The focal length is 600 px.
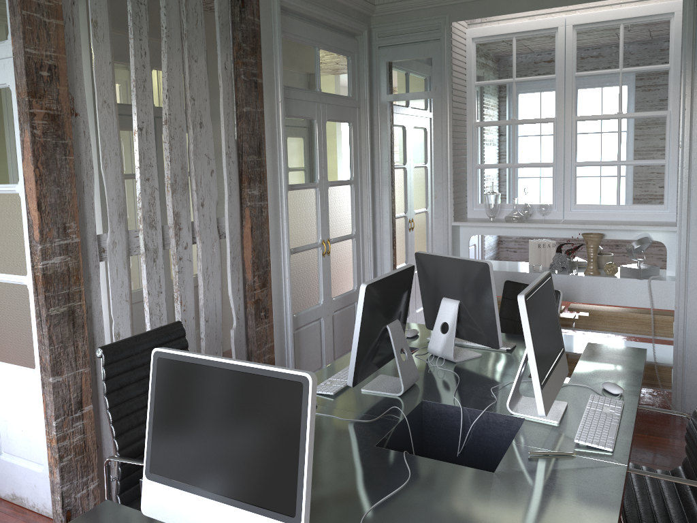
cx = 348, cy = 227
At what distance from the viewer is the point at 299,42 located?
3.91 m

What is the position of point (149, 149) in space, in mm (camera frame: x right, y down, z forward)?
(-927, -364, 2805)

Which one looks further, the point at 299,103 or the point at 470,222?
the point at 470,222

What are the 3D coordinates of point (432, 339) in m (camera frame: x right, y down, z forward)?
(0.40, 0.54, 2.90)

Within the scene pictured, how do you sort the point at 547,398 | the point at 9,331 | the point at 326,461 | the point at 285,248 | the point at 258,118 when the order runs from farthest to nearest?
the point at 285,248, the point at 258,118, the point at 9,331, the point at 547,398, the point at 326,461

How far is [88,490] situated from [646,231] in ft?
11.9

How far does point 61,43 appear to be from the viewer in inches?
92.4

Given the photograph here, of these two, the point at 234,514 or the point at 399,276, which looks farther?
the point at 399,276

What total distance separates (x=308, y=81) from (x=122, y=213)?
1778 mm

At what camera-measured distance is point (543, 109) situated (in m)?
4.46

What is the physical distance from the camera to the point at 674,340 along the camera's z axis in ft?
12.7

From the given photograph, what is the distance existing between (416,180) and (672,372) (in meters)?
2.71

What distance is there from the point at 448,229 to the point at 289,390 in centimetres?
334

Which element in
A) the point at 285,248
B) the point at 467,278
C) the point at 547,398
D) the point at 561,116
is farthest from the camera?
the point at 561,116

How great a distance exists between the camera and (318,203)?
4156 millimetres

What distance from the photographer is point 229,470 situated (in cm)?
140

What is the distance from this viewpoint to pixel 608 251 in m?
7.53

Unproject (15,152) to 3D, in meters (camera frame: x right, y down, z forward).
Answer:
(-1.53, -0.35, 2.77)

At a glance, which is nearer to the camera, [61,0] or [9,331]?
[61,0]

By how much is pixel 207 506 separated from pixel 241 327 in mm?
2035

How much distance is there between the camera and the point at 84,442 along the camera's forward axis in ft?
8.16

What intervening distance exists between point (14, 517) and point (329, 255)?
2.34 meters

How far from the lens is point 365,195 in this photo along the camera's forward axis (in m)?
4.68
